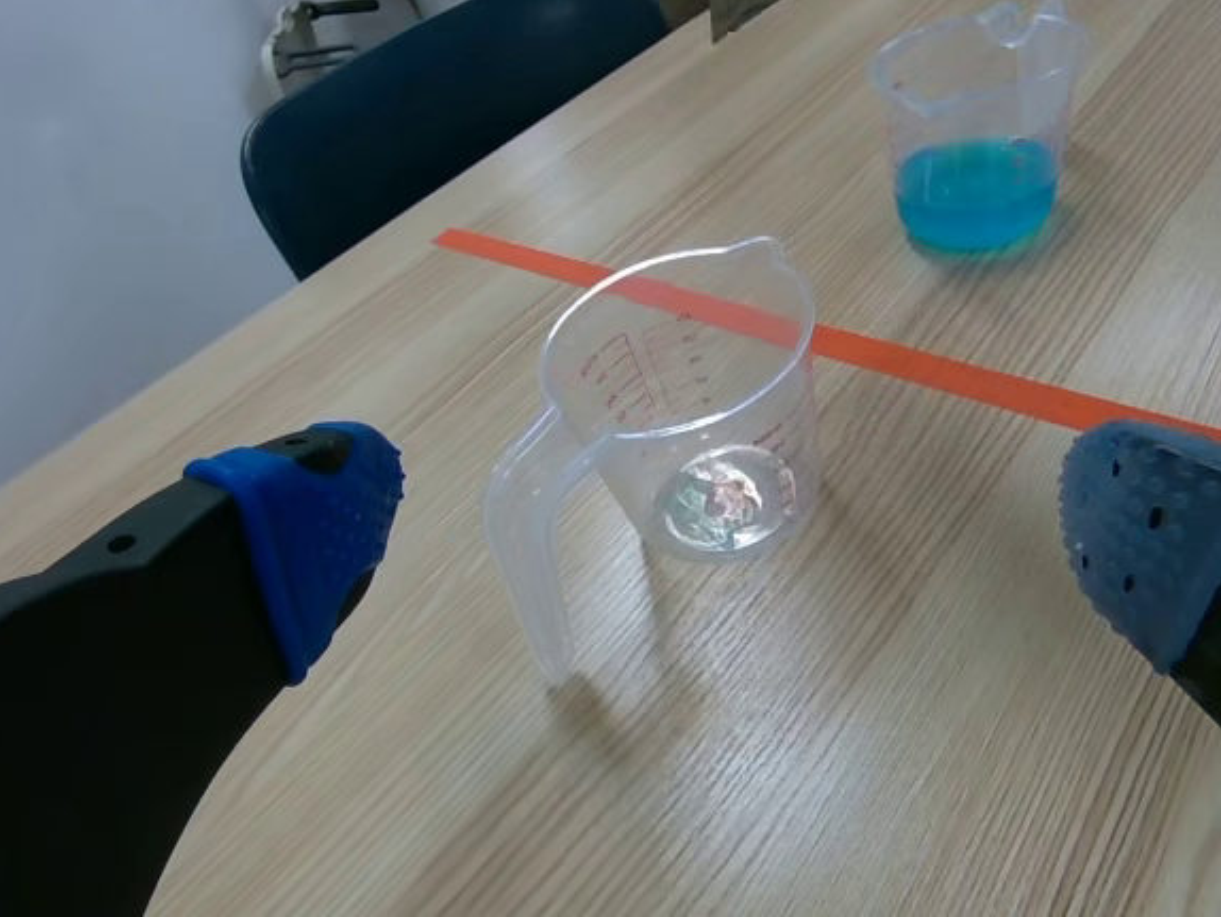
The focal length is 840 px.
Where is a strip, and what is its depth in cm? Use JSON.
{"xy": [1039, 401], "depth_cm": 32.9}
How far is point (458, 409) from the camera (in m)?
0.43
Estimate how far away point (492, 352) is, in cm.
45.7
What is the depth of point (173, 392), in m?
0.51
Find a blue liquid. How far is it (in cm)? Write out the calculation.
Pixel: (968, 194)
Opposite edges: (896, 195), (1054, 195)
Span in pixels = 1054 - 896 = 158 px
True span ≈ 7.2 cm
Distance = focal length * true span / span in pixels = 840 * 7.2 / 158 = 38.3 cm
